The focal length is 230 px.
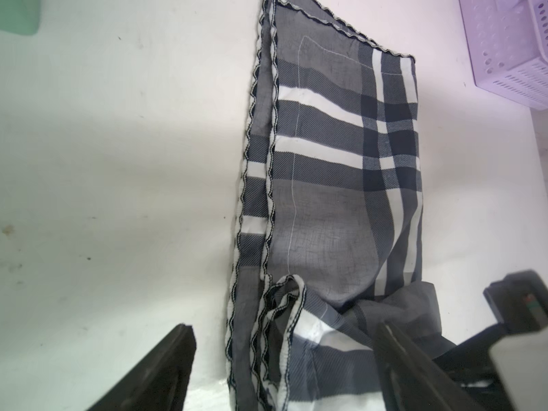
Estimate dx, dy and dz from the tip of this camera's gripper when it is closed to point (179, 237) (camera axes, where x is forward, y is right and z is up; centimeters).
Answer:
(5.8, -6.7, 3.0)

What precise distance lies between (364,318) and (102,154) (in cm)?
22.0

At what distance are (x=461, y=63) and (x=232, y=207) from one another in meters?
0.450

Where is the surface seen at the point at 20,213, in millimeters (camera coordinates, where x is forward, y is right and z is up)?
(125, -129, -4)

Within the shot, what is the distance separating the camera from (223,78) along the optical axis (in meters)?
0.179

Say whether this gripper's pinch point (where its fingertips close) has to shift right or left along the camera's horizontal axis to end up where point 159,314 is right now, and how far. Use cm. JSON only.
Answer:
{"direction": "left", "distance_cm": 7.4}

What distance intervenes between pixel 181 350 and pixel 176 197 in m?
0.093

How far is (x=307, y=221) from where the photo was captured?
19.4 cm

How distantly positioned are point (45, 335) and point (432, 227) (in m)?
0.343

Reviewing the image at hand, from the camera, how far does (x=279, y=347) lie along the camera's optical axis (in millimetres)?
151

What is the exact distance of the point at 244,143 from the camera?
18.0 centimetres

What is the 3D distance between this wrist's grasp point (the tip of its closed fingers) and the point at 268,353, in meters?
0.077

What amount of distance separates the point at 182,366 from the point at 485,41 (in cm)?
55.9

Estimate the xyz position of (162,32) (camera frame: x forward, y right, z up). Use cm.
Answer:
(16.5, -7.8, 11.3)

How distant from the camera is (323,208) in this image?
20.2 centimetres

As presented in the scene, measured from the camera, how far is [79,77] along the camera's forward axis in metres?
0.141

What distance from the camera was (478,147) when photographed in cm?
34.9

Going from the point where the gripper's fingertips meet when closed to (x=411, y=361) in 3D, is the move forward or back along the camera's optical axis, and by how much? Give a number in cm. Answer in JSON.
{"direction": "back", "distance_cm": 2.6}

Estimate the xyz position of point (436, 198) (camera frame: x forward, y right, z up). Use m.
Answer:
(0.279, 0.207, 0.009)

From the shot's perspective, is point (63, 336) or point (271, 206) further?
point (271, 206)

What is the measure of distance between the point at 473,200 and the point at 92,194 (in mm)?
437

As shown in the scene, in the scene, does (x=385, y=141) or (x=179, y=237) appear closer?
(x=179, y=237)

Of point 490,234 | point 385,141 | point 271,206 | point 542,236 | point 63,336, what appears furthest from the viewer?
point 542,236

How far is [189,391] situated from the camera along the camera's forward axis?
0.478 feet

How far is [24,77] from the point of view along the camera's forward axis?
0.432 ft

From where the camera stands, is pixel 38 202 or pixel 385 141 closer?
pixel 38 202

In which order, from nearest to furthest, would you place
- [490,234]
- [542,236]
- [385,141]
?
1. [385,141]
2. [490,234]
3. [542,236]
